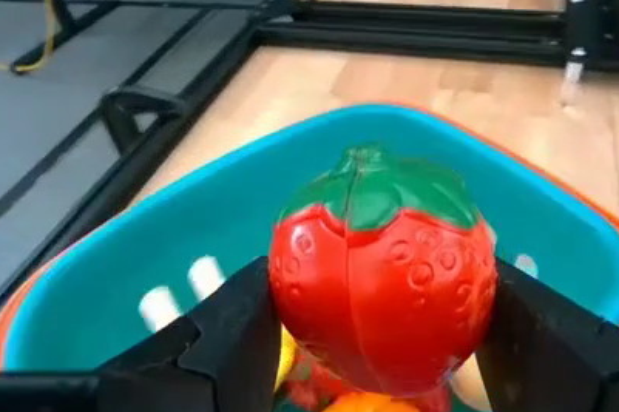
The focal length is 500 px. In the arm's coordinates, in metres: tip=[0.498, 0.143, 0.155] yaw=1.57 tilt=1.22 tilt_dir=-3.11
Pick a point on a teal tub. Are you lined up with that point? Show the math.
Teal tub: pixel (210, 216)
Spot straight below the gripper: (379, 281)
Error right in the picture ≈ -0.076 m
Error up in the picture ≈ 0.103 m
Picture right, in the arm's axes = (cos(yaw), sin(yaw)) = (cos(1.57), sin(1.57)) = (0.001, 1.000)
Picture up, in the arm's axes = (-sin(yaw), cos(yaw)) = (-1.000, 0.001)
Move = error right * picture right + error up * picture up = -0.076 * (0.001, 1.000) + 0.103 * (-1.000, 0.001) = (-0.103, -0.076) m
Target = tip + move = (0.498, 0.143) + (-0.103, -0.076) = (0.395, 0.067) m
Length of the move = sqrt((-0.103)^2 + (-0.076)^2) = 0.128 m
Lined up (within 0.02 m)? 0.128 >= 0.02, so no
